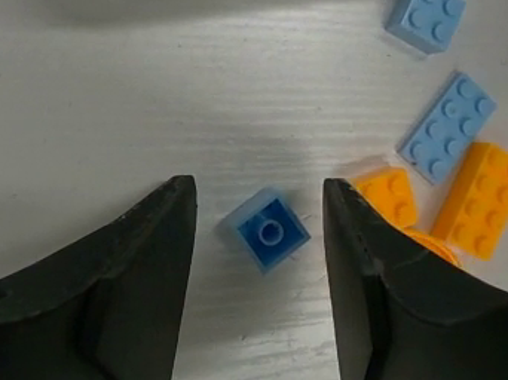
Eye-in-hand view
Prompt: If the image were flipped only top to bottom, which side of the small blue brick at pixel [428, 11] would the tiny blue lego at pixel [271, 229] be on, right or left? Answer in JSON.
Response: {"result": "left"}

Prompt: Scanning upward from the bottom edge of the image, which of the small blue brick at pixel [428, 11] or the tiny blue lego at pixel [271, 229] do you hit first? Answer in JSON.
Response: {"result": "the tiny blue lego"}

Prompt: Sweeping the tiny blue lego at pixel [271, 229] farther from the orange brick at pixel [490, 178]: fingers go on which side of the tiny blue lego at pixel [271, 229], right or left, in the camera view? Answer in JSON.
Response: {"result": "right"}

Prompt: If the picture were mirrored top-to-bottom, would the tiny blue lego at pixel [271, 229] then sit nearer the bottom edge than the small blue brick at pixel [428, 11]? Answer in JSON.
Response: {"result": "no"}

